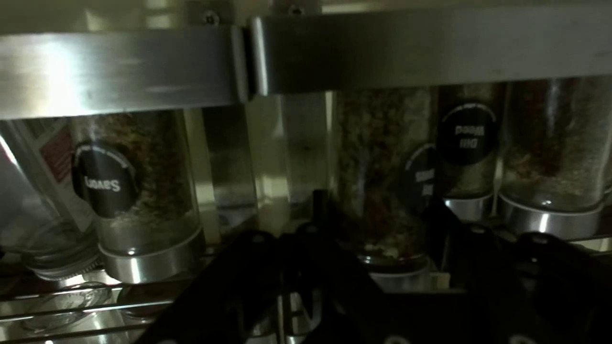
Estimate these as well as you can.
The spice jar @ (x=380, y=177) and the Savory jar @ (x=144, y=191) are 9.4cm apart.
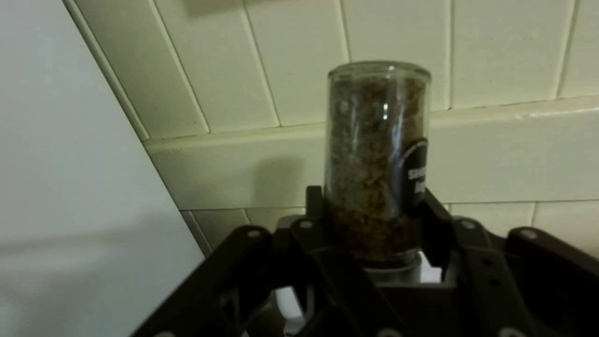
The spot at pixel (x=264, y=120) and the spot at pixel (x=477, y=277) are 29.7cm apart.
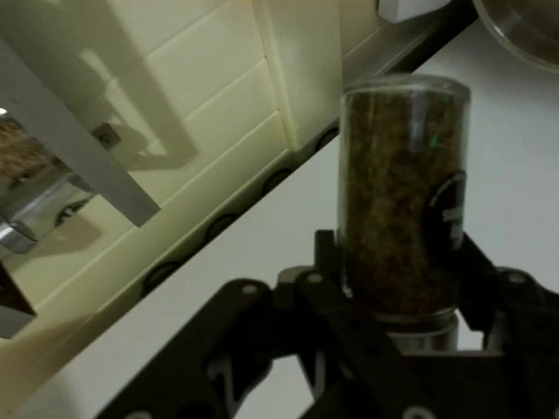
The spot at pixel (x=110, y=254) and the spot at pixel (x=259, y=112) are 24.2cm apart.
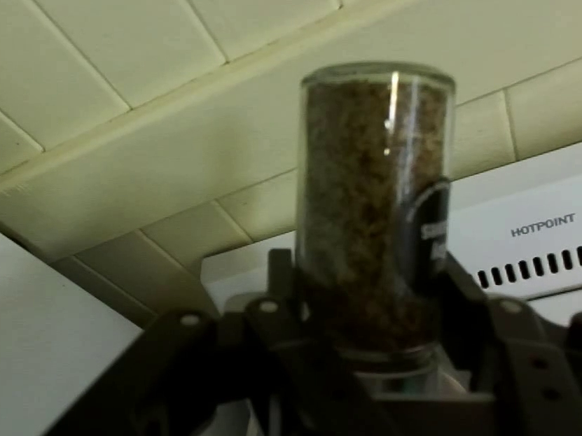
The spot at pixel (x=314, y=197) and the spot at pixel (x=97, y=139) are 29.0cm apart.
